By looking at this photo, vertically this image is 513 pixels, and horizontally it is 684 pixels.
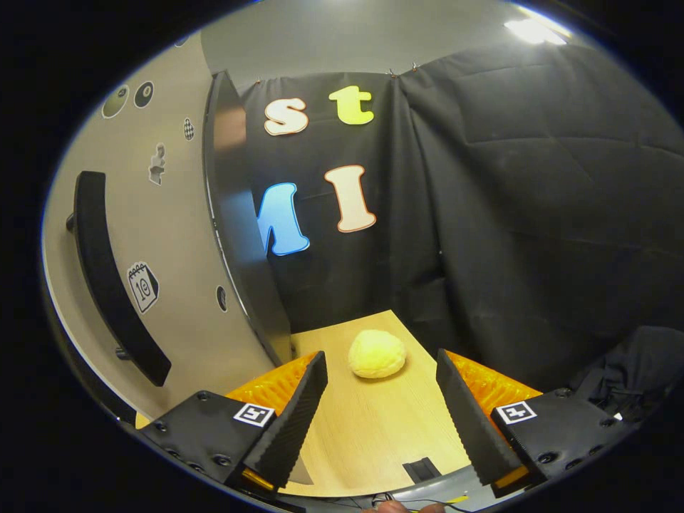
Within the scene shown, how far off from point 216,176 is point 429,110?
897 mm

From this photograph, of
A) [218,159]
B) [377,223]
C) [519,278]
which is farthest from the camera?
[377,223]

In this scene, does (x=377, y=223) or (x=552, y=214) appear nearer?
(x=552, y=214)

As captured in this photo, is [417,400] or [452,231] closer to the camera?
[417,400]

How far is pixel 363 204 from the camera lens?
0.928m

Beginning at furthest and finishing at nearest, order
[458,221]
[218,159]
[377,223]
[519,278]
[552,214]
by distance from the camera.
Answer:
1. [377,223]
2. [458,221]
3. [519,278]
4. [552,214]
5. [218,159]

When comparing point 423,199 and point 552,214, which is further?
point 423,199

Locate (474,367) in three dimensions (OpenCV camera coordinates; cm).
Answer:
(7.6, 7.5, 10.1)

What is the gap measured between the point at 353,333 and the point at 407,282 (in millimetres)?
371

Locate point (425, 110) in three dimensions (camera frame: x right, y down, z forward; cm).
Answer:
(33.2, -73.8, 75.1)

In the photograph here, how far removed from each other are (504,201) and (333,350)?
834 mm

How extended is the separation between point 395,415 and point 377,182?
97.5 cm

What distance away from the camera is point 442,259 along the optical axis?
85.5 cm

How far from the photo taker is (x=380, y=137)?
35.11 inches

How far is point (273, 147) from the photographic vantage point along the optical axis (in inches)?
30.70

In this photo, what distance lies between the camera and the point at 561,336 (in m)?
0.446

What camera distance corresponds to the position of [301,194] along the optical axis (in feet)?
2.801

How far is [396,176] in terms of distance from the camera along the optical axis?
2.991 ft

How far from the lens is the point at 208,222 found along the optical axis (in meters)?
0.328

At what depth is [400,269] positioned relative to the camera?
3.260 feet

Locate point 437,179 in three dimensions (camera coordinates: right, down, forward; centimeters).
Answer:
(36.5, -35.0, 79.0)

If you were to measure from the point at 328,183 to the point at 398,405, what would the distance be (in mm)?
915

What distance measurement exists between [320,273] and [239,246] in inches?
20.61
